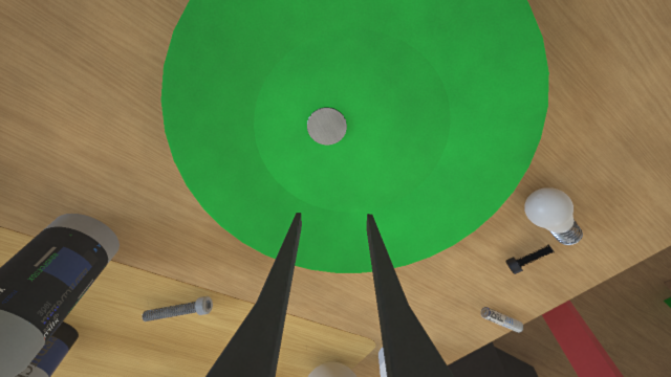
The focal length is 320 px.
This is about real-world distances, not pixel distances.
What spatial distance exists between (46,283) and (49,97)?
11.1cm

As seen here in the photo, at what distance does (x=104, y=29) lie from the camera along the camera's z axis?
0.17m

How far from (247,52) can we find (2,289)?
192 mm

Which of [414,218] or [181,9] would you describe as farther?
[414,218]

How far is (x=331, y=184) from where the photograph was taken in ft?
0.71

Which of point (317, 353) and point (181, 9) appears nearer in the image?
point (181, 9)

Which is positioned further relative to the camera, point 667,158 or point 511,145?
point 667,158

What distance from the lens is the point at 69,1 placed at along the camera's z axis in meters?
0.16

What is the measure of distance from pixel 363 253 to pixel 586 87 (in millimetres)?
171

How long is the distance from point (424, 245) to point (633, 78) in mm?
154

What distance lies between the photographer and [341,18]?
0.517ft

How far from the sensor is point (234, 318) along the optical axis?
308 mm

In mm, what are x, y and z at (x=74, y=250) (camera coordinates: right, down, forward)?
(-176, 42, 215)

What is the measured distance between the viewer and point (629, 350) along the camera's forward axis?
2.00 m

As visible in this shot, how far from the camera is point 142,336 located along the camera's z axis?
32.6 centimetres

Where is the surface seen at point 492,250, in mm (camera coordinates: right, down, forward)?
(126, 50, 256)

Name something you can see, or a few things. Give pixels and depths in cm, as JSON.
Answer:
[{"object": "bolt", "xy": [526, 259], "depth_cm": 25.1}, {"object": "battery", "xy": [501, 319], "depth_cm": 29.2}, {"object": "bottle", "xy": [48, 284], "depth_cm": 19.4}, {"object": "coin", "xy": [326, 126], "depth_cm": 19.0}, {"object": "bulb", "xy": [554, 214], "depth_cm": 20.1}, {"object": "plate", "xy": [399, 101], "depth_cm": 18.3}]

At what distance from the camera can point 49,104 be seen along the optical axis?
18.9 centimetres
